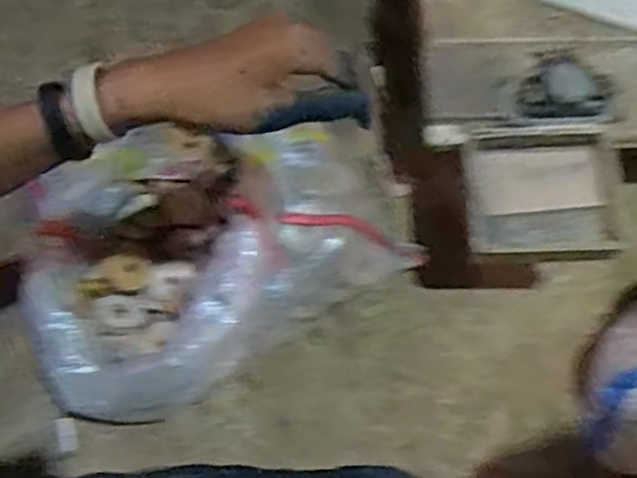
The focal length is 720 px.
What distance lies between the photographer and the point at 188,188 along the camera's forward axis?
0.883 metres

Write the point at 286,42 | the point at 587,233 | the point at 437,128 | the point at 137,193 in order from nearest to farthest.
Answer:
the point at 286,42 < the point at 587,233 < the point at 437,128 < the point at 137,193

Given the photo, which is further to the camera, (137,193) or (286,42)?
(137,193)

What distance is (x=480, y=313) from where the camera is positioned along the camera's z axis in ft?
2.840

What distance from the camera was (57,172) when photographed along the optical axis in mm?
788

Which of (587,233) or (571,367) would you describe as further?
(571,367)

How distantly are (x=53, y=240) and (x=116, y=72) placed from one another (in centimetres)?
44.7

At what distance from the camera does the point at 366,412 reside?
32.84 inches

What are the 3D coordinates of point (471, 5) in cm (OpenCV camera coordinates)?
(17.5, -26.6, 81.7)

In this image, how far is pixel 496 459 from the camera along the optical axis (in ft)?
2.573

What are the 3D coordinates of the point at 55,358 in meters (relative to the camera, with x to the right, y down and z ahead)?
(-0.270, 0.122, 0.743)

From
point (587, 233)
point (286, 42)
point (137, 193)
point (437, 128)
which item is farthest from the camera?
point (137, 193)

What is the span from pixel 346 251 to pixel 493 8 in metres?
0.326

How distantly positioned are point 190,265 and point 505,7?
469 millimetres

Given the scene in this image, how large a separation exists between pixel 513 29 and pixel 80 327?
22.49 inches

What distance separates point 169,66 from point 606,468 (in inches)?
24.54

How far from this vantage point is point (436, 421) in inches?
32.09

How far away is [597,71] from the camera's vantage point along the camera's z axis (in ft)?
2.473

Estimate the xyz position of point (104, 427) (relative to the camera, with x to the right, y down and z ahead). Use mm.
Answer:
(-240, 212, 813)

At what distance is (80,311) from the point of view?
0.775 metres

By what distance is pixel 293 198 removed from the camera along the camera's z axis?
2.633ft

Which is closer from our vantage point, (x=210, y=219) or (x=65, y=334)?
(x=65, y=334)

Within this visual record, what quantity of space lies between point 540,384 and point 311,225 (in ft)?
1.050
